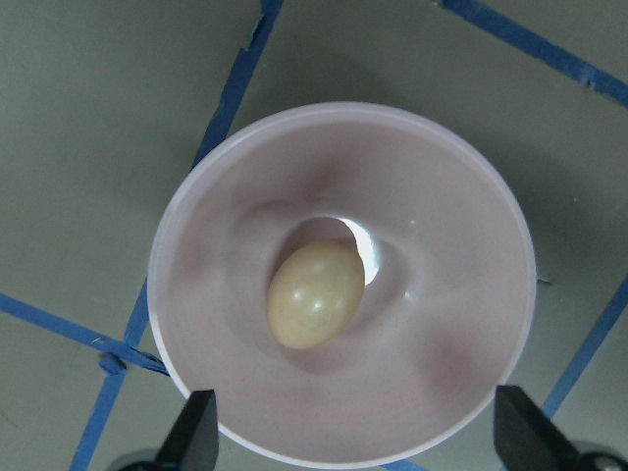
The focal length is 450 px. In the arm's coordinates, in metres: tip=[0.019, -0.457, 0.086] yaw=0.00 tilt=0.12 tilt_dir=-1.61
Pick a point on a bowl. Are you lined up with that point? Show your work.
Bowl: at (437, 333)
Where the gripper would land: (343, 330)
Error right in the image ~ 0.046 m
Error up in the image ~ -0.005 m
Image right, in the arm's axes = (cos(yaw), sin(yaw)) = (cos(0.00), sin(0.00)) = (1.000, 0.000)
Image up, in the arm's axes = (-sin(yaw), cos(yaw)) = (0.000, 1.000)
Move = error right * image right + error up * image up = 0.046 * (1.000, 0.000) + (-0.005) * (0.000, 1.000) = (0.046, -0.005) m
New position = tip + move = (0.019, -0.457) + (0.046, -0.005) = (0.065, -0.462) m
Distance to move = sqrt(0.046**2 + (-0.005)**2) = 0.046 m
Lined up (within 0.02 m)? 0.046 >= 0.02, so no
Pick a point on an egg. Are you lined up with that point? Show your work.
Egg: at (317, 287)
Where the gripper would land: (343, 330)
Error right in the image ~ -0.012 m
Error up in the image ~ 0.024 m
Image right, in the arm's axes = (cos(yaw), sin(yaw)) = (cos(0.00), sin(0.00)) = (1.000, 0.000)
Image up, in the arm's axes = (-sin(yaw), cos(yaw)) = (0.000, 1.000)
Move = error right * image right + error up * image up = -0.012 * (1.000, 0.000) + 0.024 * (0.000, 1.000) = (-0.012, 0.024) m
New position = tip + move = (0.019, -0.457) + (-0.012, 0.024) = (0.007, -0.433) m
Distance to move = sqrt((-0.012)**2 + 0.024**2) = 0.027 m
Lined up (within 0.02 m)? 0.027 >= 0.02, so no
